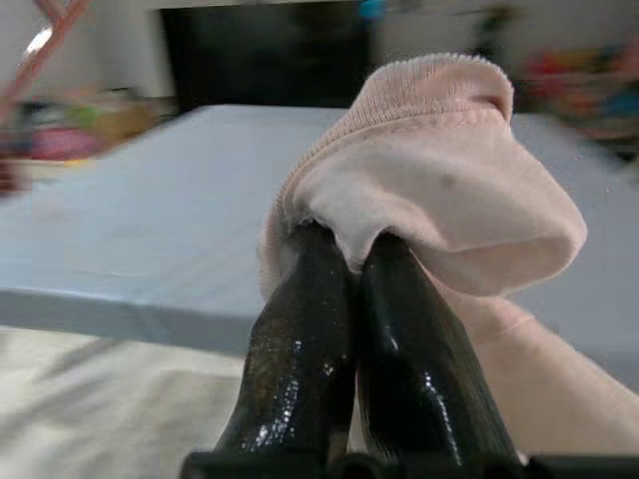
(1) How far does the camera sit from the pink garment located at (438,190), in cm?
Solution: 8.3 cm, roughly.
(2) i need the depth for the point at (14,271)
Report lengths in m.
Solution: 0.347 m from the camera.
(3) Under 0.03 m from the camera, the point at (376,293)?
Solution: no
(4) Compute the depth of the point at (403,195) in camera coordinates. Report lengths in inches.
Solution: Maybe 3.3 in.
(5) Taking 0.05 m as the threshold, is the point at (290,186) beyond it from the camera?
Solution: yes
